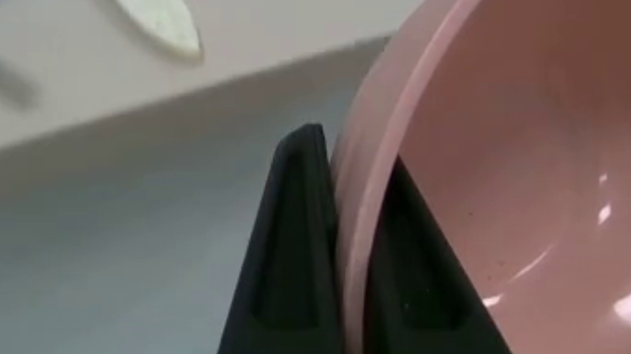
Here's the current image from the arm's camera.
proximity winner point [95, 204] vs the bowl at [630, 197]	bowl at [630, 197]
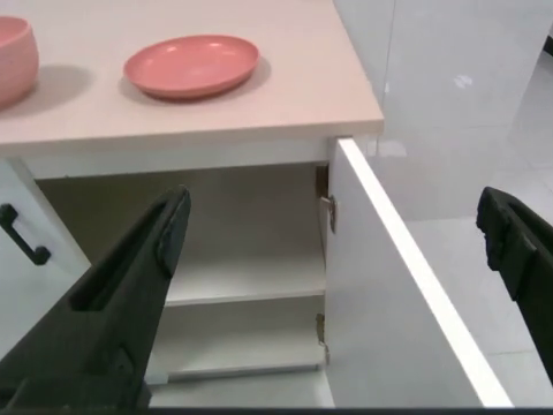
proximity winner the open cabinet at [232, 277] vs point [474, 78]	open cabinet at [232, 277]
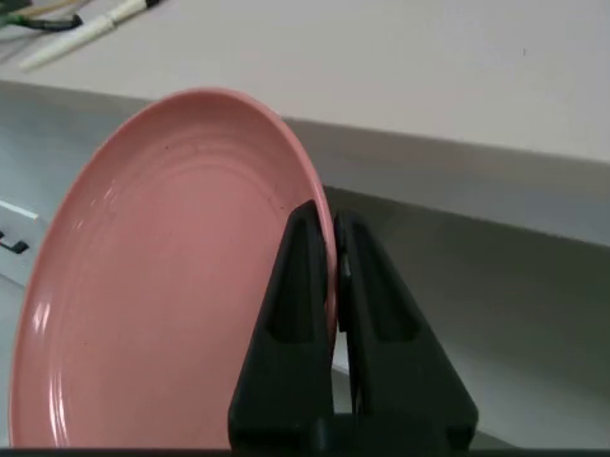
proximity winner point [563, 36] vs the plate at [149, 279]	plate at [149, 279]
